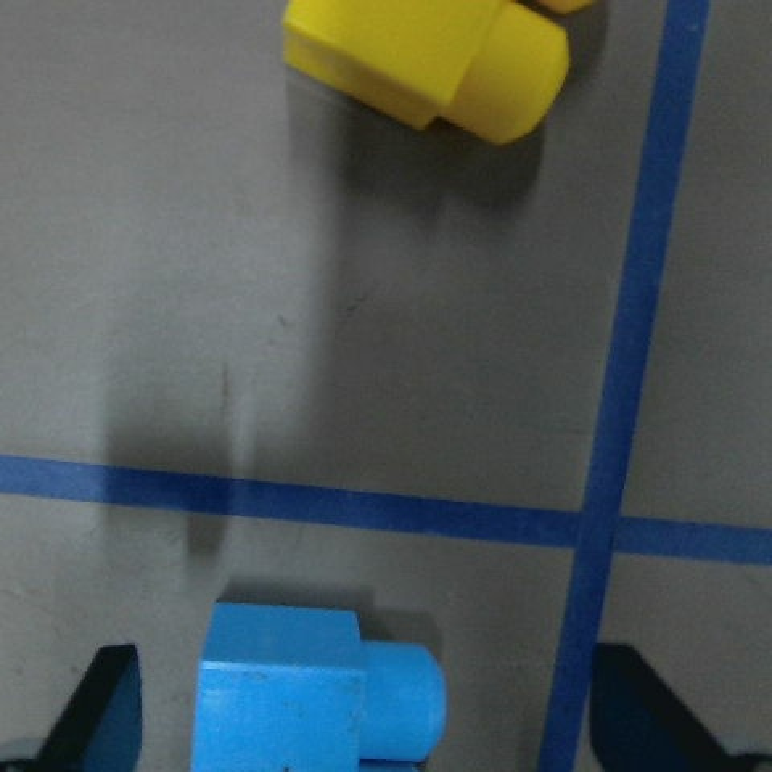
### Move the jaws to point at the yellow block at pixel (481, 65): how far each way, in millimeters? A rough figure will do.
Right: 22 mm / up: 123 mm

